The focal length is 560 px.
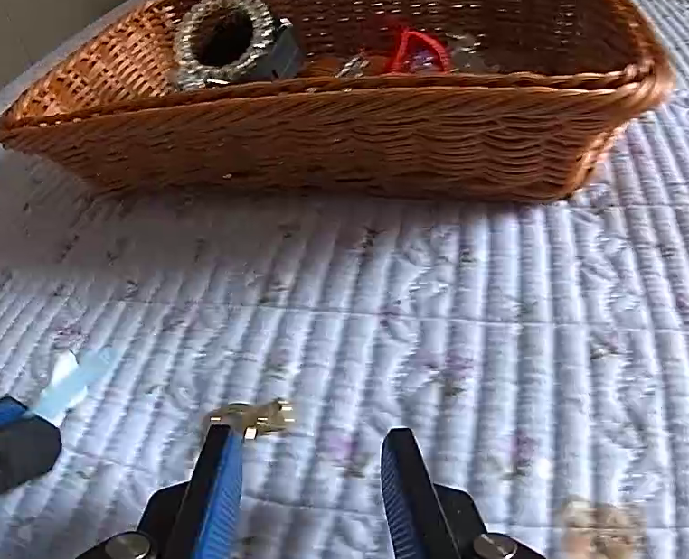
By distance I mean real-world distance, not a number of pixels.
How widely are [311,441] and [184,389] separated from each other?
0.048 m

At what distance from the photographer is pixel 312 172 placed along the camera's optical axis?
21.7 cm

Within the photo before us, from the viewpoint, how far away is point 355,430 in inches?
5.93

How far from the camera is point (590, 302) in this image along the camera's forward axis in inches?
6.60

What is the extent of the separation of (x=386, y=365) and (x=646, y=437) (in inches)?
3.12

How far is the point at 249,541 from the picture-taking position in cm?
13.1

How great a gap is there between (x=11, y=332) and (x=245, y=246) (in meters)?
0.108

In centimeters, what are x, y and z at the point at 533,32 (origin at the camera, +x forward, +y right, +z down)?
(28.1, 10.8, -14.0)

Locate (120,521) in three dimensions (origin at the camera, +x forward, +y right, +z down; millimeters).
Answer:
(139, -63, 69)

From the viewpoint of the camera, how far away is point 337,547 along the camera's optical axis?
12.6 cm

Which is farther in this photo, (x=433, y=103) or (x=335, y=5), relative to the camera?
(x=335, y=5)

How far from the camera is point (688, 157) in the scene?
0.214 meters

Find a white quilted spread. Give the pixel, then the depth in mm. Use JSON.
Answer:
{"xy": [676, 331], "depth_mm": 152}

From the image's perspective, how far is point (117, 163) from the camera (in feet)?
0.750

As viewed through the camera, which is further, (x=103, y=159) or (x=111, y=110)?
(x=103, y=159)

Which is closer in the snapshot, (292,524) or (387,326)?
(292,524)

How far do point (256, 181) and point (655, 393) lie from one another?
0.174 m

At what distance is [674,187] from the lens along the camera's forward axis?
20.1 cm
